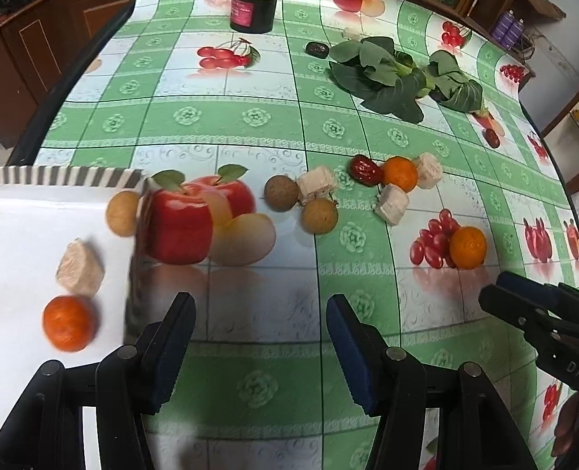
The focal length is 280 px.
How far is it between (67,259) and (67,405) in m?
0.106

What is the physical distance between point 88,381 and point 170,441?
3.75 inches

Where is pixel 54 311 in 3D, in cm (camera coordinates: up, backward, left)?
(-4.2, -10.3, 12.3)

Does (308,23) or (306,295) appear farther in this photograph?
(308,23)

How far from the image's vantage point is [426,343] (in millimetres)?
172

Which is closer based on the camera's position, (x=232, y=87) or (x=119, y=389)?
(x=119, y=389)

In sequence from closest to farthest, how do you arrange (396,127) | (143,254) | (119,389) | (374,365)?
(119,389), (374,365), (143,254), (396,127)

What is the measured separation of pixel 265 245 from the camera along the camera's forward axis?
0.176m

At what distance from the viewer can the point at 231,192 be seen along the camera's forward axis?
0.186 meters

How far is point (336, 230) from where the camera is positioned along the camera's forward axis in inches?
7.50

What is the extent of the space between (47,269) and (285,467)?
19.7 centimetres

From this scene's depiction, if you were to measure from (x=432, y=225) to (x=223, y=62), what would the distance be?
25.7cm

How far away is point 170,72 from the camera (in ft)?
0.742

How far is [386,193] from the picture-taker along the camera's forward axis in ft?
0.621

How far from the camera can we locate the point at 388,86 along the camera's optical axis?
24.9 centimetres

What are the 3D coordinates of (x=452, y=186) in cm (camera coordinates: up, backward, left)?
(4.7, -23.7, -16.3)

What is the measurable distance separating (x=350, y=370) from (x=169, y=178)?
6.59 inches

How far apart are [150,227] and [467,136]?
14.27 inches

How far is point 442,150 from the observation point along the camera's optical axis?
0.835 ft

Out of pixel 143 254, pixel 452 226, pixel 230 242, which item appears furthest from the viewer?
pixel 452 226

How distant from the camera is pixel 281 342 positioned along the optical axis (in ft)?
0.509

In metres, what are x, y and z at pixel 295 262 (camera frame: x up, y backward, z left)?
(-0.017, -0.176, -0.004)

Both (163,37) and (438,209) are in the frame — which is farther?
(163,37)
